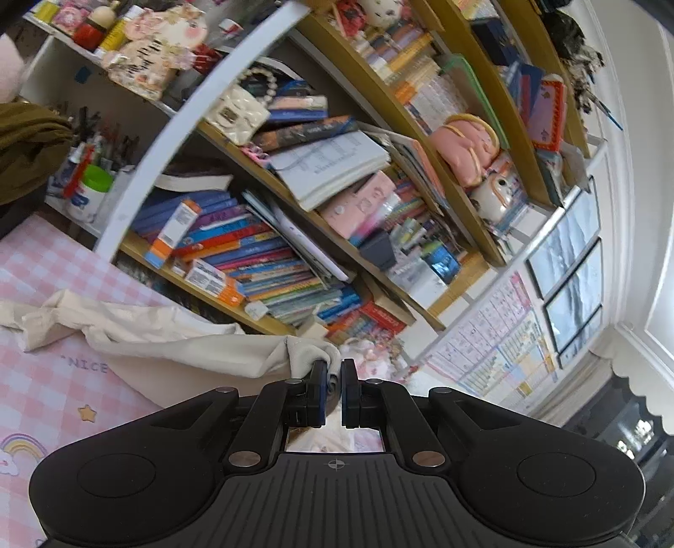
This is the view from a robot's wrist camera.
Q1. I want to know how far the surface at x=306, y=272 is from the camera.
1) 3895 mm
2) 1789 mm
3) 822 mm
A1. 3)

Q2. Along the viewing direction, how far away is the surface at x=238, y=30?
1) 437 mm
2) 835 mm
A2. 1)

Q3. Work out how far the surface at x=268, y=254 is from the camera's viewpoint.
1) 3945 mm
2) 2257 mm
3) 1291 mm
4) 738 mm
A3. 4)

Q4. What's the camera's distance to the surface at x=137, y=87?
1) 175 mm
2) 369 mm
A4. 2)

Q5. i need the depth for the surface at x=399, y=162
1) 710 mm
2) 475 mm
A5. 1)

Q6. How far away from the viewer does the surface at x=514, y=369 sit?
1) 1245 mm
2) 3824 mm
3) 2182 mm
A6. 3)

